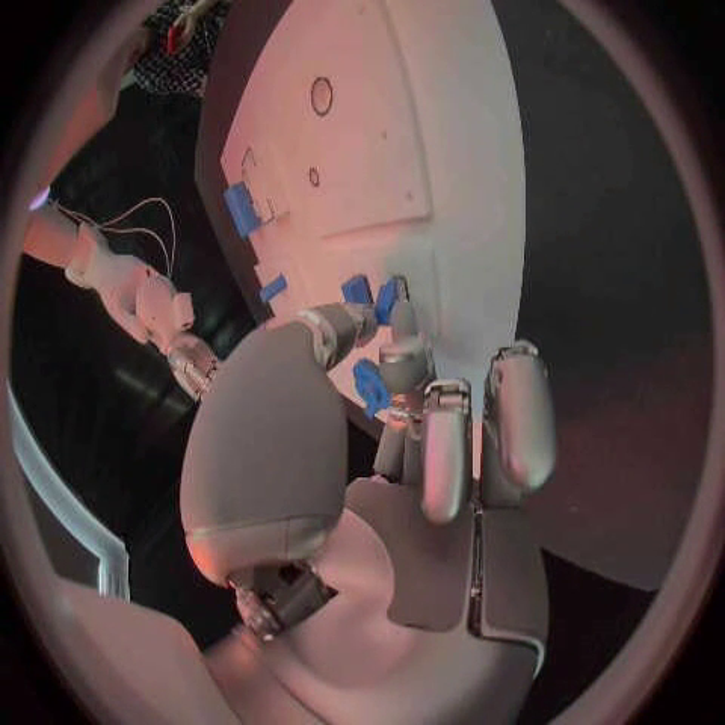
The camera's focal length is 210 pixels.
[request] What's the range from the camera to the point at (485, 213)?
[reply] 83 millimeters
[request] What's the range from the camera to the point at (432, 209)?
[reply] 100 millimeters
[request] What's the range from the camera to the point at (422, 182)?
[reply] 91 millimeters
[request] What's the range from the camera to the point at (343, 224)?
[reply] 143 millimeters
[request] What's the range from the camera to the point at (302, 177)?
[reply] 143 millimeters
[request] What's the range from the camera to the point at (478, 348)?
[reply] 127 millimeters
